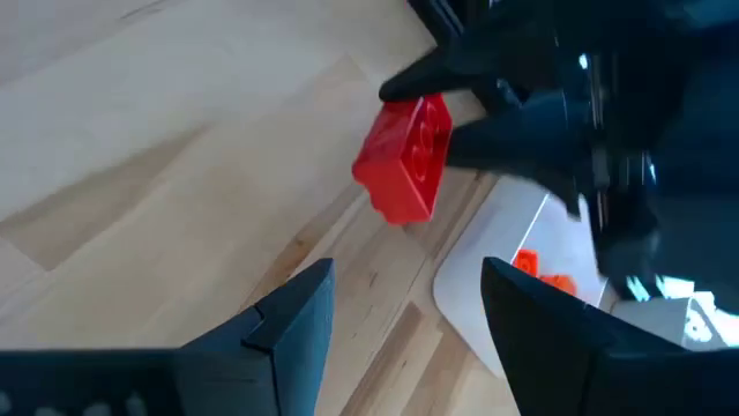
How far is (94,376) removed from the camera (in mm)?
35

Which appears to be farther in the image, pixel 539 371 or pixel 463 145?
pixel 463 145

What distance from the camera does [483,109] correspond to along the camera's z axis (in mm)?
387

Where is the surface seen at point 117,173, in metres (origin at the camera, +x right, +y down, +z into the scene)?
(-0.140, -0.018, 0.200)

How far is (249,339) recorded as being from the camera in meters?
0.06

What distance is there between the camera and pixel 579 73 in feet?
0.46

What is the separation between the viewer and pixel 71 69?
19.6cm

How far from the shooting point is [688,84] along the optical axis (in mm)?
111

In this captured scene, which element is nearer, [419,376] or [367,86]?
[419,376]

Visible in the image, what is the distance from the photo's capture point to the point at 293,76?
0.890 feet

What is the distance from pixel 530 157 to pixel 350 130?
0.16 m

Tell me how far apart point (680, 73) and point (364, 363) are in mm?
233

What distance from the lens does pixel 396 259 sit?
293 millimetres

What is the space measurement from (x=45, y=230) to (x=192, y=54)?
128 mm

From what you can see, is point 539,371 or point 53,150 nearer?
point 539,371

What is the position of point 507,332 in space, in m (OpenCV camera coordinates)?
(0.031, 0.029, 0.088)

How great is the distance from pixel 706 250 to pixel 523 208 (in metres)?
0.20

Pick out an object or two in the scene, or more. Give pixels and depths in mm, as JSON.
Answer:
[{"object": "clasped block", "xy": [404, 173], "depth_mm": 151}]
